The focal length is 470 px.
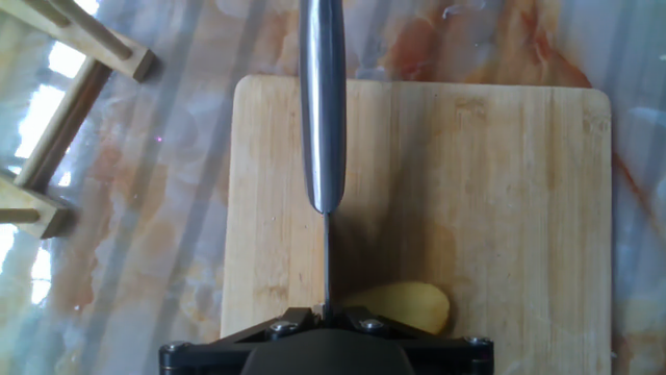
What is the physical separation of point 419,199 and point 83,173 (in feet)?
0.69

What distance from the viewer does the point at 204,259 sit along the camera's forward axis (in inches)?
11.64

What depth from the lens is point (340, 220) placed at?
0.925 ft

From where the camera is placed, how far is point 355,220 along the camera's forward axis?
0.28 meters

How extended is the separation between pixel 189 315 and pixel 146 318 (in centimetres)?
2.7

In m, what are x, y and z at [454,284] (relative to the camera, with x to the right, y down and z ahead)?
(0.071, 0.061, 0.283)

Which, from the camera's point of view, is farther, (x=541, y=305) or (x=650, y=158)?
(x=650, y=158)

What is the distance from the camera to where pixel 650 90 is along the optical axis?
312mm

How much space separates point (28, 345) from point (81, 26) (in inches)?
7.64

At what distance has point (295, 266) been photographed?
278 millimetres

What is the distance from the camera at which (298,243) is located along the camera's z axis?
27.9 cm

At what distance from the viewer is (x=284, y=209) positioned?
28.0cm

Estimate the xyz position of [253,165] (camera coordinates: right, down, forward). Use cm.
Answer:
(-5.0, -1.1, 28.1)

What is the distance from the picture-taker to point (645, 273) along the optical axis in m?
0.30

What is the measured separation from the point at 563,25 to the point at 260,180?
22.3 cm

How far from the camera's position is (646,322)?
0.991 feet

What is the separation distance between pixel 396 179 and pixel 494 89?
83mm

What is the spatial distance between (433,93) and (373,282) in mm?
121

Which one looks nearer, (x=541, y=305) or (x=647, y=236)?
(x=541, y=305)

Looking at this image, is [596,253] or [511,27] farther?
[511,27]

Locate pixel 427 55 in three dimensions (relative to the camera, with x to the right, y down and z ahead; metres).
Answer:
(0.060, -0.084, 0.309)
